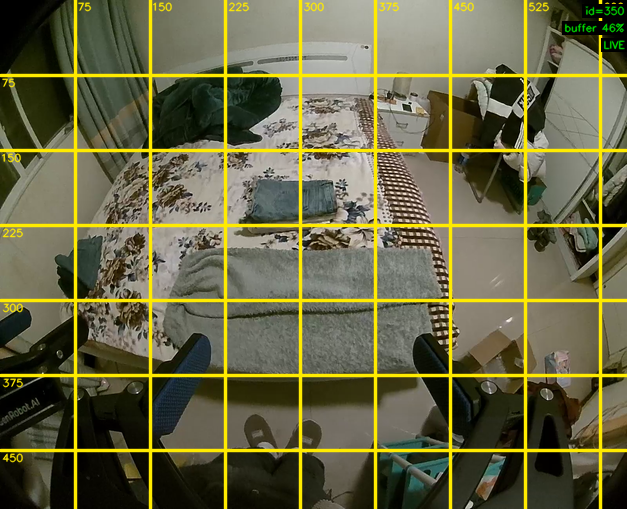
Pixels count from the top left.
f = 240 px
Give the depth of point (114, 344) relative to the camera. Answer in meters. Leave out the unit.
1.06

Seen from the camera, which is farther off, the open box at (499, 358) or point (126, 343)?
open box at (499, 358)

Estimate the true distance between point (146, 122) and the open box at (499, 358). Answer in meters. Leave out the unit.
4.48

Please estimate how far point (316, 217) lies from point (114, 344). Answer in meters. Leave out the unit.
1.47

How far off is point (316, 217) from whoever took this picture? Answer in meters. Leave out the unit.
1.33

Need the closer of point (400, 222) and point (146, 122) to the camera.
point (400, 222)

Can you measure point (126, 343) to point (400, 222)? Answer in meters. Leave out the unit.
1.79

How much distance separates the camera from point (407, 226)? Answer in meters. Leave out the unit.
1.34

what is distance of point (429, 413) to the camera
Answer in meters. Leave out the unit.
1.49

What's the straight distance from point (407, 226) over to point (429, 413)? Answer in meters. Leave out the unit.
1.44

